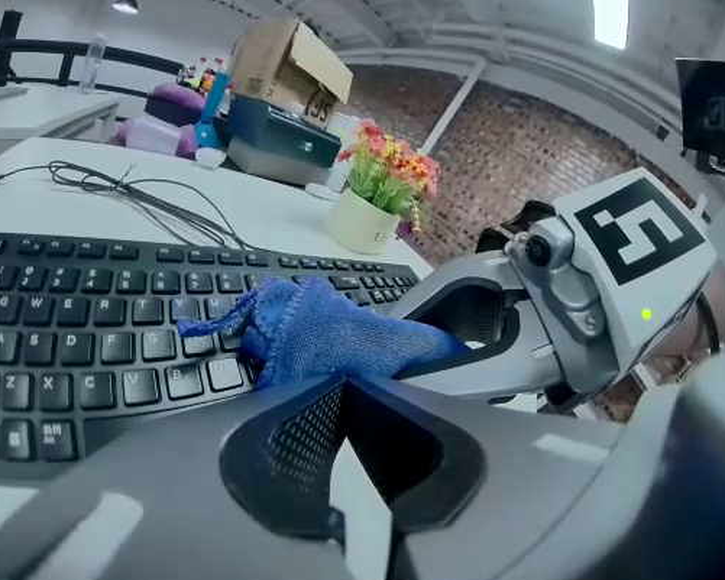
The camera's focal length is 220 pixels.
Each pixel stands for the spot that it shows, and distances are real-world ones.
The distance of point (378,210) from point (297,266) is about 19.0 cm.
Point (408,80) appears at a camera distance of 210.1 cm.
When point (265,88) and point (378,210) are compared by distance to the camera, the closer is point (378,210).
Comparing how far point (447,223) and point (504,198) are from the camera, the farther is point (447,223).
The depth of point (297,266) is 17.5 cm.
